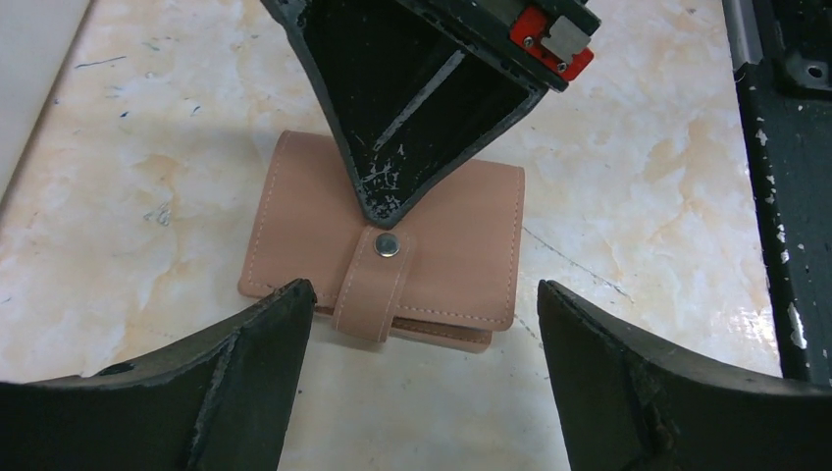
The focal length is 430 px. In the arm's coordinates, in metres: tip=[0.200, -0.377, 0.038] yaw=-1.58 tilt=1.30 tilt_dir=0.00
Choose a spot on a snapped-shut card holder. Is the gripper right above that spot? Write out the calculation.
Snapped-shut card holder: pixel (417, 280)
Going straight down, the gripper lands at: (423, 297)
Error right in the image ≈ -0.003 m
Error up in the image ≈ 0.007 m
Image right, in the arm's axes = (cos(yaw), sin(yaw)) = (cos(-1.58), sin(-1.58)) = (-0.009, -1.000)
Image up, in the arm's axes = (-sin(yaw), cos(yaw)) = (1.000, -0.009)
Move = error right × image right + error up × image up = -0.003 × (-0.009, -1.000) + 0.007 × (1.000, -0.009) = (0.007, 0.003) m
New position = tip + move = (0.200, -0.377) + (0.007, 0.003) = (0.207, -0.374) m
Length of the move = √(0.007² + 0.003²) = 0.008 m
Lined up (within 0.02 m)? 0.008 < 0.02, so yes
